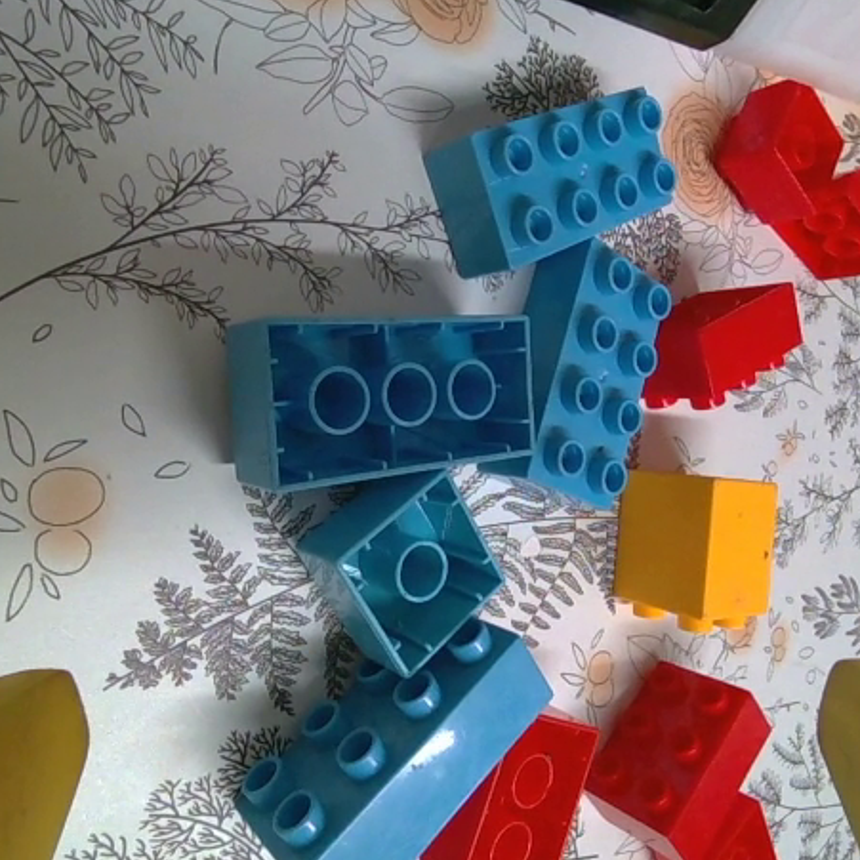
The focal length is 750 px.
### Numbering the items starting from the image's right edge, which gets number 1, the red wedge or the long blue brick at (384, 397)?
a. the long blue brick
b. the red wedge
b. the red wedge

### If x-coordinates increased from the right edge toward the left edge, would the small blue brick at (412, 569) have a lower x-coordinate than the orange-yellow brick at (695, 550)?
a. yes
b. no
b. no

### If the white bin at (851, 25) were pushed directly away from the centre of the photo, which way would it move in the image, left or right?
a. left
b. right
b. right

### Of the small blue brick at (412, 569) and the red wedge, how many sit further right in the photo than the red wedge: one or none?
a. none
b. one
a. none

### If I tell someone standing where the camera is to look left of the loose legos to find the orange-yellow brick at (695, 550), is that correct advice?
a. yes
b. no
b. no

